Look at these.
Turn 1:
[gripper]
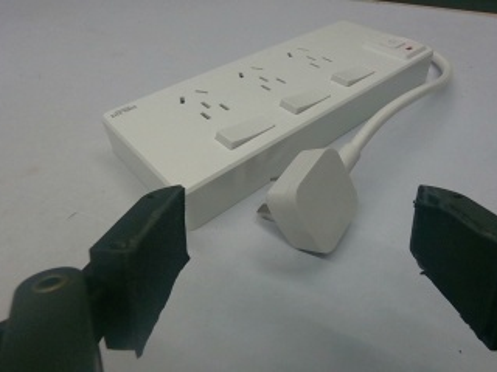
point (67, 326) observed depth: 0.054m
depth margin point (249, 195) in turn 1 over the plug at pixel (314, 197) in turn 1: 0.043m
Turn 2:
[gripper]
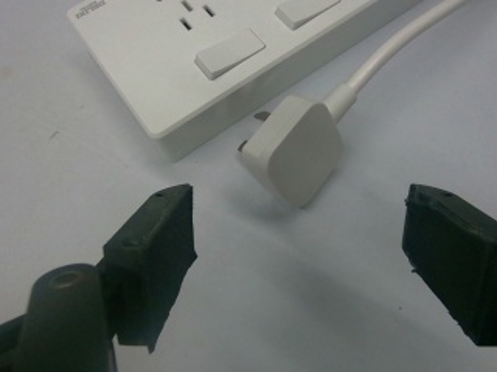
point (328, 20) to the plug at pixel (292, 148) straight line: 0.071m
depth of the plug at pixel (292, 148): 0.125m
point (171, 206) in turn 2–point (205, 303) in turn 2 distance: 0.070m
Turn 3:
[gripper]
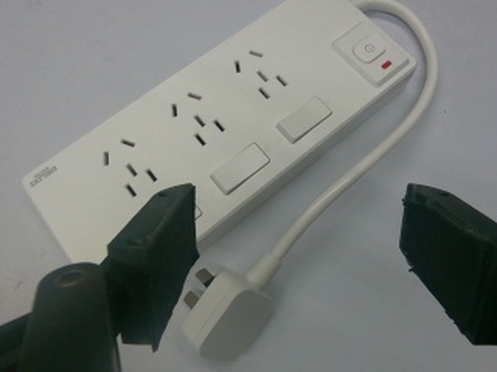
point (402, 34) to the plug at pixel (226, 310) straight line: 0.207m
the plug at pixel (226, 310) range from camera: 0.143m
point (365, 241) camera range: 0.184m
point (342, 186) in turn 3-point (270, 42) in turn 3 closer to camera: point (342, 186) in turn 3
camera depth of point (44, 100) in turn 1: 0.262m
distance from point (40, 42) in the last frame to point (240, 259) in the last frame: 0.202m
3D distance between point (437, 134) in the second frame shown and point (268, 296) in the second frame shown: 0.110m
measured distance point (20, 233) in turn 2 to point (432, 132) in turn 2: 0.195m
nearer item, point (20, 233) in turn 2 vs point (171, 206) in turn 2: point (171, 206) in turn 2
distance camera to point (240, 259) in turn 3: 0.186m
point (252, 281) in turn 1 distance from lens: 0.140m
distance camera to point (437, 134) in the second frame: 0.156m
